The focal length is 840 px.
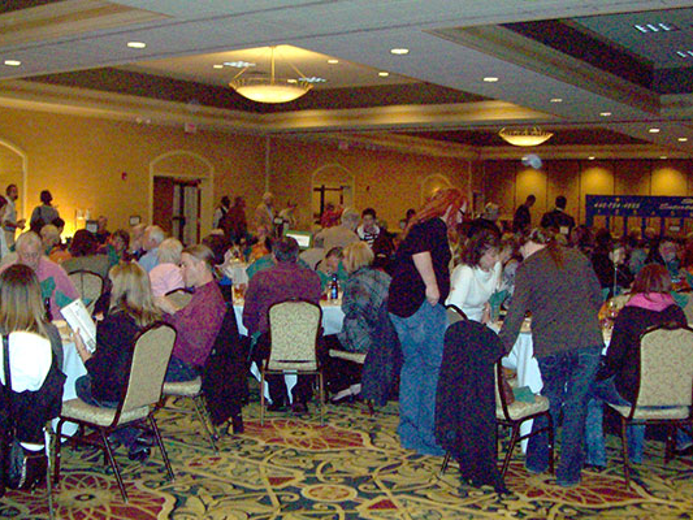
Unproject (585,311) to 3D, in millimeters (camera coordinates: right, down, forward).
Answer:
(1281, 275, 4537)

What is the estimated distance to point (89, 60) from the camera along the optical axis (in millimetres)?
8451

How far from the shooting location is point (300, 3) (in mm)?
5695

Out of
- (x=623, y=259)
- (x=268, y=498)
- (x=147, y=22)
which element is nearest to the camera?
(x=268, y=498)

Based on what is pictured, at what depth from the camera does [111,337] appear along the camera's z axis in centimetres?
435

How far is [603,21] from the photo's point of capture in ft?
29.9

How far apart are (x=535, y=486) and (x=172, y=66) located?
1007 cm

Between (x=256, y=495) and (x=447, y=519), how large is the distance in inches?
40.1

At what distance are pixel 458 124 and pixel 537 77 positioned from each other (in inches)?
196

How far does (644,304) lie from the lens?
4809mm

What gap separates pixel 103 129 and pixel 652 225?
11810 millimetres

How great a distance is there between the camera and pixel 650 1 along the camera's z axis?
5478 millimetres

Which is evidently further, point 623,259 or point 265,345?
point 623,259

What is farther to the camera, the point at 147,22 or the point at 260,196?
the point at 260,196

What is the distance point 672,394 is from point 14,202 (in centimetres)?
1138

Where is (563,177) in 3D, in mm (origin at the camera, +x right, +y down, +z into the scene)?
(6241, -2374, 24339)

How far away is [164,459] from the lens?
4.63 meters

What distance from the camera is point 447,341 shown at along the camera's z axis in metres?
4.52

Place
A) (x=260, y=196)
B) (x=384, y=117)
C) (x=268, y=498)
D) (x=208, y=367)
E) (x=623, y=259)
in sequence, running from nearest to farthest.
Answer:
(x=268, y=498) < (x=208, y=367) < (x=623, y=259) < (x=384, y=117) < (x=260, y=196)

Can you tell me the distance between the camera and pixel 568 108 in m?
11.8

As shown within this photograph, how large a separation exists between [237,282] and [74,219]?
239 inches

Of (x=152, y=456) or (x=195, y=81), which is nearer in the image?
(x=152, y=456)

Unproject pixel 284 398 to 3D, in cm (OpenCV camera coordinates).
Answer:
(-47, 104, 635)
